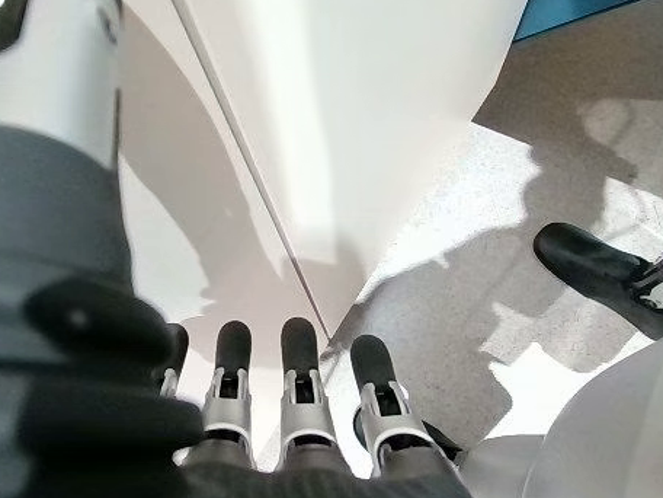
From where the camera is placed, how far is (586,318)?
56.3cm

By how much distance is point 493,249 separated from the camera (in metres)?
0.593

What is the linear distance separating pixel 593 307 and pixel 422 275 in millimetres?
176

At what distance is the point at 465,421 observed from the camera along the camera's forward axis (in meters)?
0.520

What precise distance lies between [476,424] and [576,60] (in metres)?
0.494

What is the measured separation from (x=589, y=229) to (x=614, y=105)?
0.178 meters

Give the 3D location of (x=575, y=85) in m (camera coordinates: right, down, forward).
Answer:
(0.307, -0.213, 0.670)

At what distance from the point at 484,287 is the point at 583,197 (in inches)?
6.46

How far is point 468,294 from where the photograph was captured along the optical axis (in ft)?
1.880

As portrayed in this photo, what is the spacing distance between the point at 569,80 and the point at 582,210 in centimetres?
18.6

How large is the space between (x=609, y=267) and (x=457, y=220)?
0.512 feet

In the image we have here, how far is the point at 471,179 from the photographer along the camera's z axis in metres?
0.626

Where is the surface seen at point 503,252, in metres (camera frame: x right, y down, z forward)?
(0.197, 0.004, 0.591)

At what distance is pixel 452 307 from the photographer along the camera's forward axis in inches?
22.31

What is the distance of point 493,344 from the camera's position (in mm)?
551

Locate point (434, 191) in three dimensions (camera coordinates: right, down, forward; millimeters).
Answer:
(127, -74, 620)

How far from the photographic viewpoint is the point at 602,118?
2.141ft

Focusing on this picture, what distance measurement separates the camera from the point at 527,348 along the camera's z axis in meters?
0.549
